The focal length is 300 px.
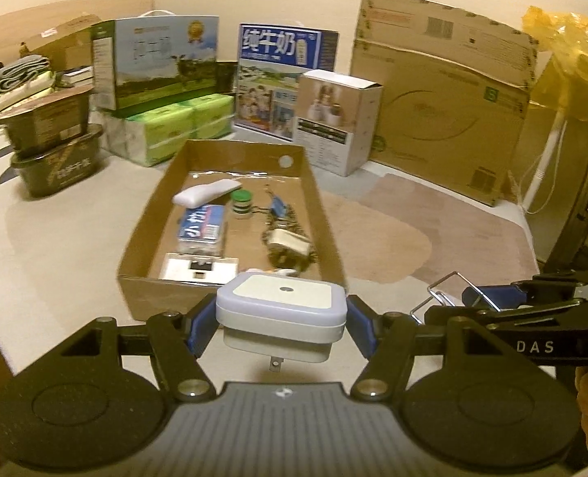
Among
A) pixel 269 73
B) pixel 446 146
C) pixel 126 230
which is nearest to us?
pixel 126 230

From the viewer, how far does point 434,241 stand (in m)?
0.445

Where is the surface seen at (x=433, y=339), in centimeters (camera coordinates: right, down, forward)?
(4.5, 3.3, 8.7)

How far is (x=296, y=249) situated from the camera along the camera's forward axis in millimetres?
337

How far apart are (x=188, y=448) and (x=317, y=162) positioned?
58.3 centimetres

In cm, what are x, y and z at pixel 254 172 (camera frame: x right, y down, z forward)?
(-7.1, -11.8, 53.0)

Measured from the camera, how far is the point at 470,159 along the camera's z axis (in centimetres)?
54.4

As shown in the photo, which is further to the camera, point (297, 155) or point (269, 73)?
point (269, 73)

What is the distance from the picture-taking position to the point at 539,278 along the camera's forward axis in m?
0.202

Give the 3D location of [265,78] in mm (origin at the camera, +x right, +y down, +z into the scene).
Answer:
(-65, -369, 631)

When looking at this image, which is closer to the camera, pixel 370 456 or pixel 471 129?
pixel 370 456

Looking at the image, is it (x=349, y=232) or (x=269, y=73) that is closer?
(x=349, y=232)

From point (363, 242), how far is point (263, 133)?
42.6 cm

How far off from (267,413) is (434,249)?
0.435 meters

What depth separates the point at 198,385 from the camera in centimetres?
6.1

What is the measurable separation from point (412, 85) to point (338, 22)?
728 millimetres

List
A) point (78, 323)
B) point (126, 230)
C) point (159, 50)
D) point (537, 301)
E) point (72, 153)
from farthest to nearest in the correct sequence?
point (159, 50)
point (72, 153)
point (126, 230)
point (78, 323)
point (537, 301)

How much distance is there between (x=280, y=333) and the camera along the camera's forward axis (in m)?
0.124

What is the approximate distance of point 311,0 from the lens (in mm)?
984

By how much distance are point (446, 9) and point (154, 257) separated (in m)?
0.671

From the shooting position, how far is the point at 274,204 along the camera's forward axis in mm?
432

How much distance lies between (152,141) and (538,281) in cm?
59.6

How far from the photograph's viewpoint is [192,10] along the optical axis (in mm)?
1245
